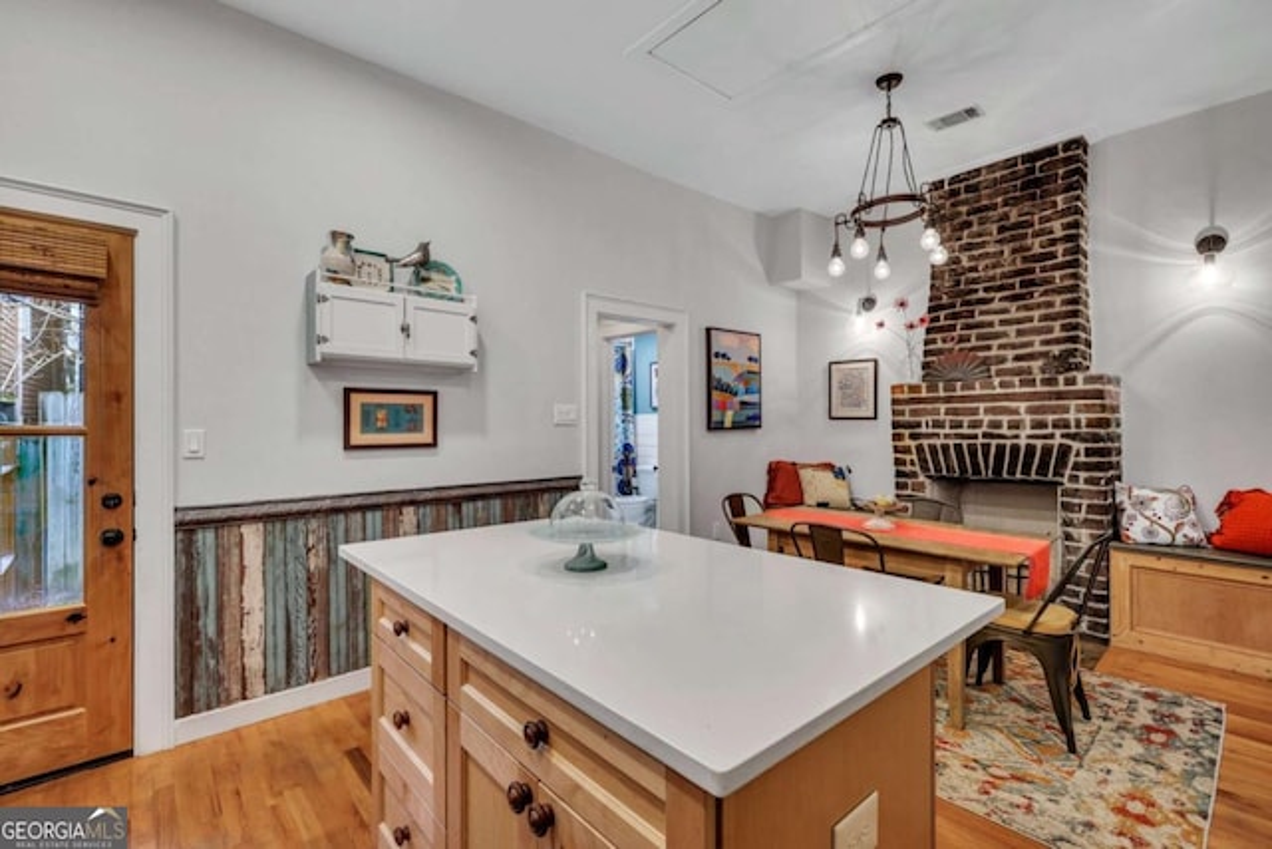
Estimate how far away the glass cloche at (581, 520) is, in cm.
151.7
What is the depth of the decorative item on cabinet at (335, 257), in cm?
258.0
